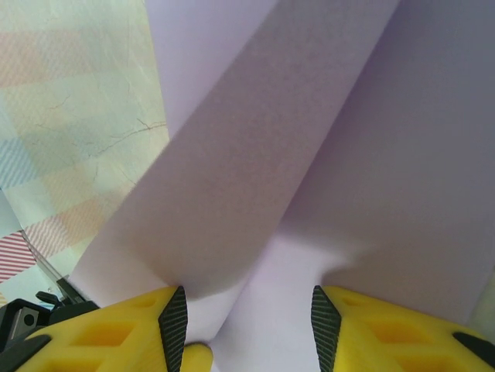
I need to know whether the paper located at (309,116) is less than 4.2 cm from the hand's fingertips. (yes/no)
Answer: no
